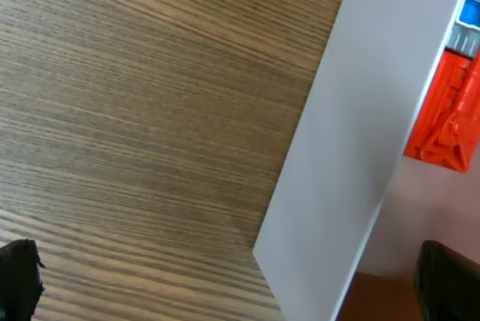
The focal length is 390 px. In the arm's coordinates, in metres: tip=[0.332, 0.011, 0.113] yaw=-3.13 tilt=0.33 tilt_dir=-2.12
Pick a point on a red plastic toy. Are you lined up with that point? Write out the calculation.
Red plastic toy: at (463, 91)
Where the gripper would land: (186, 142)
Offset right in the picture ≈ 0.109 m
Offset up in the picture ≈ 0.035 m
Picture right, in the arm's axes = (cos(yaw), sin(yaw)) = (cos(-3.13), sin(-3.13)) = (-1.000, -0.012)
Picture up, in the arm's axes = (-sin(yaw), cos(yaw)) = (0.012, -1.000)
Move = offset right × picture right + offset up × picture up = 0.109 × (-1.000, -0.012) + 0.035 × (0.012, -1.000) = (-0.109, -0.036) m
New position = tip + move = (0.332, 0.011) + (-0.109, -0.036) = (0.223, -0.025) m
Distance to move = √((-0.109)² + (-0.036)²) = 0.115 m
Lined up (within 0.02 m)? 0.115 ≥ 0.02, so no
